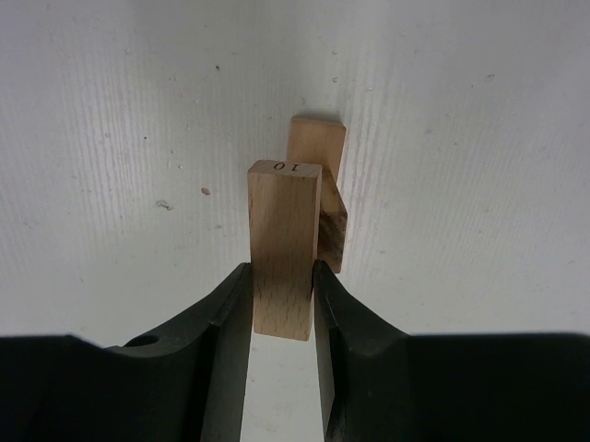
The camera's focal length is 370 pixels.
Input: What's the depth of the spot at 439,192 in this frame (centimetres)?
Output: 22.5 centimetres
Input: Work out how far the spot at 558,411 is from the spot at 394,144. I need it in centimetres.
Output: 19.5 centimetres
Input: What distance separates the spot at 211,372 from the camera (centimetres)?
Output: 7.1 centimetres
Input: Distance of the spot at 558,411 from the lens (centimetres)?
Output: 3.0 centimetres
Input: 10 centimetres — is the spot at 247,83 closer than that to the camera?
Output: no
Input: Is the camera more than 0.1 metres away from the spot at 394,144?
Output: yes
